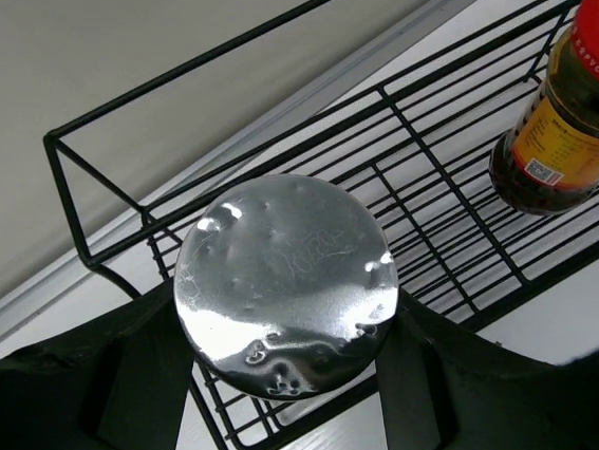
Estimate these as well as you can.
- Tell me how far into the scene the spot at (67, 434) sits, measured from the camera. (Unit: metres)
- 0.065 metres, roughly.
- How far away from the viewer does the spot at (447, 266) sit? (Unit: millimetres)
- That's 410 millimetres.
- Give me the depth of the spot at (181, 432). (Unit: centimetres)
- Roughly 39.0 centimetres from the viewpoint.
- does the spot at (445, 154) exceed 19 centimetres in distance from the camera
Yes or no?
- yes
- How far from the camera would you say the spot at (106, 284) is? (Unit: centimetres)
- About 45.5 centimetres from the camera.
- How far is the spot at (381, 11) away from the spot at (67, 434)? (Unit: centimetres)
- About 54.9 centimetres, straight-line.
